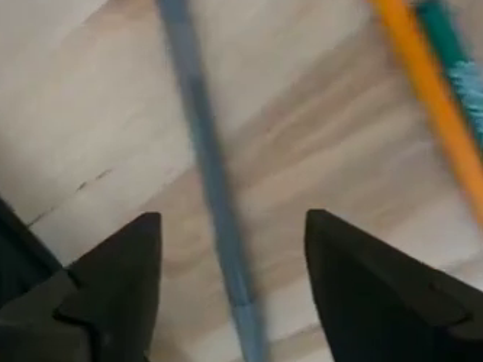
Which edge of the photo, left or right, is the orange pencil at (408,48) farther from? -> left
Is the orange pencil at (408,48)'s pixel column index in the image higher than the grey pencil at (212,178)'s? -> yes
